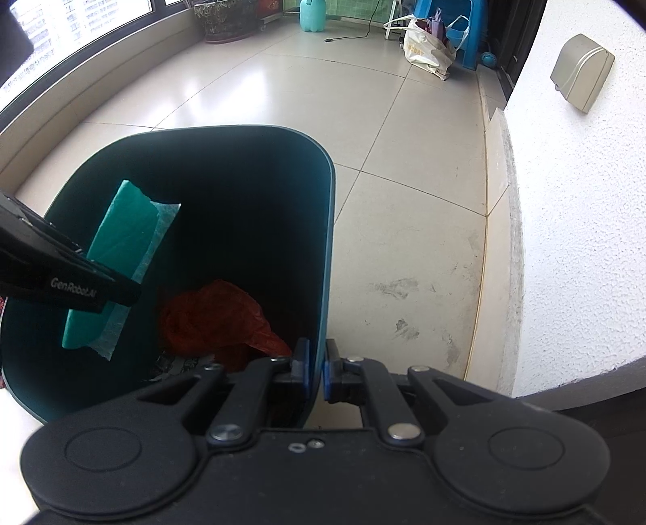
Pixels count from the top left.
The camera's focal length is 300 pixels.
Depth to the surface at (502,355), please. 286 millimeters
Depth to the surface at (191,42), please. 1064 millimeters
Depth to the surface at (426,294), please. 429 millimeters
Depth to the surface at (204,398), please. 69 millimeters
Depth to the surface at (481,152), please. 633 millimeters
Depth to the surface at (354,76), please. 817 millimeters
